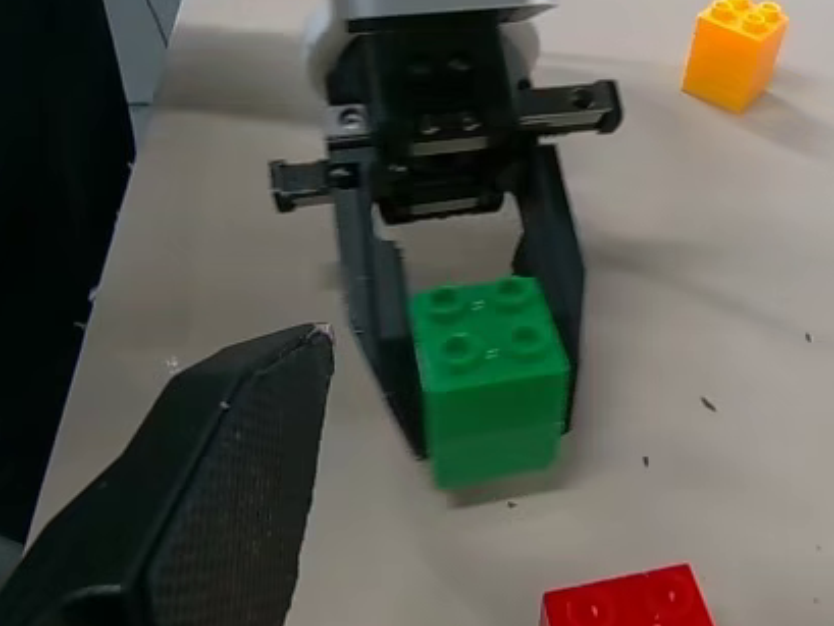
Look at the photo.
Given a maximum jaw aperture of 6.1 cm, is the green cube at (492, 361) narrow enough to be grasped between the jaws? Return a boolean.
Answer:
True
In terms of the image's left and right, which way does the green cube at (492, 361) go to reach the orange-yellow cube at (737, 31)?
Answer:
right
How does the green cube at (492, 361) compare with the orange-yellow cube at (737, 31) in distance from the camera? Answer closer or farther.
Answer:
closer
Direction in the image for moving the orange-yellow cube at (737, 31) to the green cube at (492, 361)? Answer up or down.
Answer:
down
